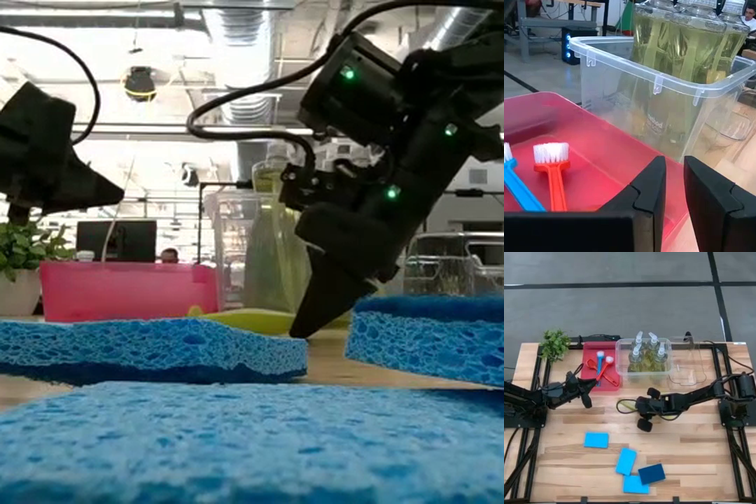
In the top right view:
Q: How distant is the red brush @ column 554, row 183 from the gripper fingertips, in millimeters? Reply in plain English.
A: The straight-line distance between the gripper tips and the red brush @ column 554, row 183 is 178 mm.
